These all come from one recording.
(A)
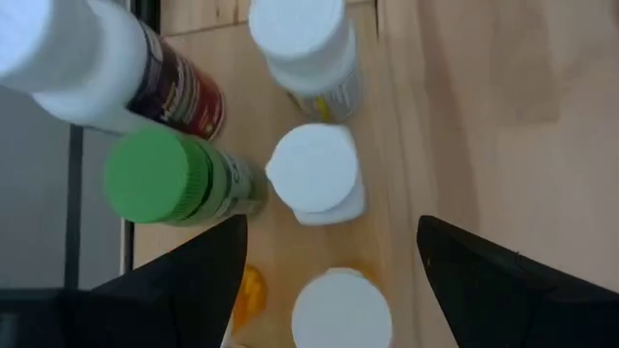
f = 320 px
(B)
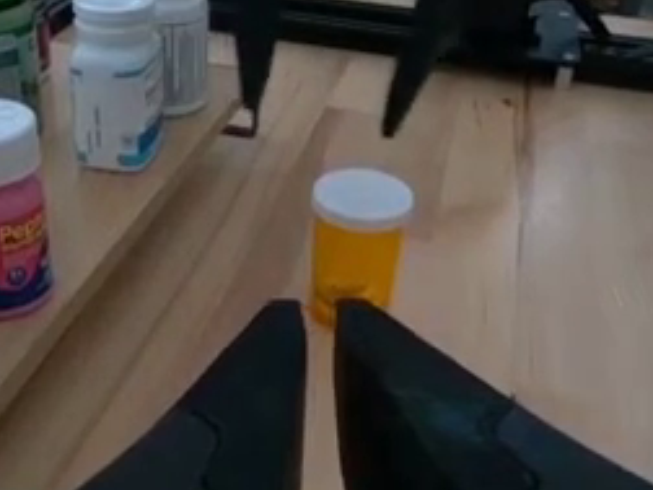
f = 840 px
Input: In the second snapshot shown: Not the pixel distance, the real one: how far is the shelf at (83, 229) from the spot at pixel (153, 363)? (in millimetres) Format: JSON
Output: {"value_mm": 69}
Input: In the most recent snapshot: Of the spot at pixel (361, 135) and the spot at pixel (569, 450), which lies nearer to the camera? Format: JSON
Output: {"value": "spot at pixel (569, 450)"}
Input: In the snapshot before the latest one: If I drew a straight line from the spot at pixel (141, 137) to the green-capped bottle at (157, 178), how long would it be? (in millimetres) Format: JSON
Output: {"value_mm": 19}
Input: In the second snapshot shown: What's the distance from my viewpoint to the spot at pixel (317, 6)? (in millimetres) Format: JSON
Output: {"value_mm": 746}
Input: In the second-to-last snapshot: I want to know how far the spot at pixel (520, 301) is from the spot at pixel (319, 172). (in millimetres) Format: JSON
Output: {"value_mm": 81}
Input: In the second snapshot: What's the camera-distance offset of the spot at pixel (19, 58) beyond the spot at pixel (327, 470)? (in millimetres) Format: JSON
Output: {"value_mm": 76}
